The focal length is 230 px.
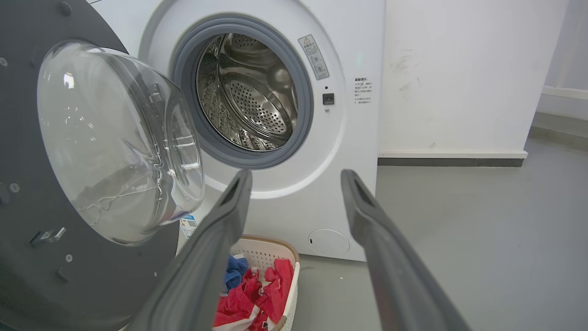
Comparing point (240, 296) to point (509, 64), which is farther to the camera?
point (509, 64)

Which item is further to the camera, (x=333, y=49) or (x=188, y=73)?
(x=188, y=73)

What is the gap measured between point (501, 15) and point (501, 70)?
7.48 inches

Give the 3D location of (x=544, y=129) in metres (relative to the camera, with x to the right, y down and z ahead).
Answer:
(1.368, -0.175, 1.161)

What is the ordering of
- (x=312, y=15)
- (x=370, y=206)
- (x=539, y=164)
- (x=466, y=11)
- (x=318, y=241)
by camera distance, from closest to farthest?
(x=370, y=206) → (x=312, y=15) → (x=318, y=241) → (x=466, y=11) → (x=539, y=164)

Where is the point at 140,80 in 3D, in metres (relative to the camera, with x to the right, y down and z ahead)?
(-0.232, -0.126, 0.344)

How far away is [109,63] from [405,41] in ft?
3.098

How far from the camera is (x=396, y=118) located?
1004 mm

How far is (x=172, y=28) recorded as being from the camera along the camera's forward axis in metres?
0.466

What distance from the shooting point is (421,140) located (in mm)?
1019

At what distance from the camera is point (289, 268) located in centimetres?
55.6

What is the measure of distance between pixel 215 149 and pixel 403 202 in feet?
2.359

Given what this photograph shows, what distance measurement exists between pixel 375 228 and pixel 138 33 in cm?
60.4

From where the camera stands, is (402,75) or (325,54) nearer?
(325,54)

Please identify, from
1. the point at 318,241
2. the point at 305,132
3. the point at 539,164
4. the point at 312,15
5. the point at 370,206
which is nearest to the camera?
the point at 370,206

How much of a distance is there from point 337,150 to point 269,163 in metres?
0.176

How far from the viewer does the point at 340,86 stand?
1.427 ft

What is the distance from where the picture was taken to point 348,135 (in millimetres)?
462

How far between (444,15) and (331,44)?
0.699m

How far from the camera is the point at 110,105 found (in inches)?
11.60

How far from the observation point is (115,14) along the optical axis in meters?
0.450

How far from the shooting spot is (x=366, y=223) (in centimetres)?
8.2

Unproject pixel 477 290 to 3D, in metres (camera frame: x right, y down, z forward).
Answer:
(0.470, 0.325, 0.552)
